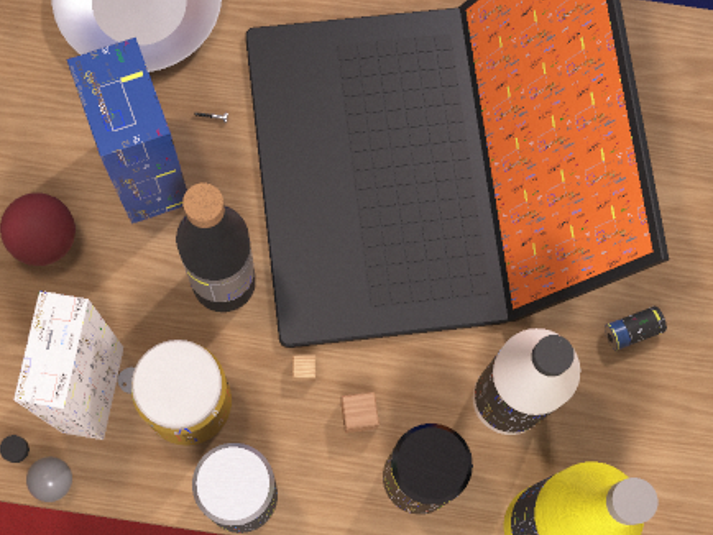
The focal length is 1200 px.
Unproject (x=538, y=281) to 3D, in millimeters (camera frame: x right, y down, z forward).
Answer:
(162, 13, 1076)

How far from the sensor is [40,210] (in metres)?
1.064

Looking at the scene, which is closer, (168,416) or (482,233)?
(168,416)

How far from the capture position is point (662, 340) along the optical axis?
112.3 cm

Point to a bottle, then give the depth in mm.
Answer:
[216, 250], 955 mm

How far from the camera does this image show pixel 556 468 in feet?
3.565

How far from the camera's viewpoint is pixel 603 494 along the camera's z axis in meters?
0.811

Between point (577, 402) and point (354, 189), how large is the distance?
0.288 m

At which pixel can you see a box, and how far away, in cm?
(130,128), 96.7 cm

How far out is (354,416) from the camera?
1.062 meters

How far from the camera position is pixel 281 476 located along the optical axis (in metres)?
1.074

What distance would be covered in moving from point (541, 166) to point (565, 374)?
22.7 cm

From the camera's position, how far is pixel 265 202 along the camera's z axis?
1131mm

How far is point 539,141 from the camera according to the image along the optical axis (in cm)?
108.2

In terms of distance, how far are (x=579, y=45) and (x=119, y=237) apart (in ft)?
1.487

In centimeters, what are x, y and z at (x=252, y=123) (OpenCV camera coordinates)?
(-10.1, -13.9, 116.4)

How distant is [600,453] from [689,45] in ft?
1.379

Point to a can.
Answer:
[235,488]
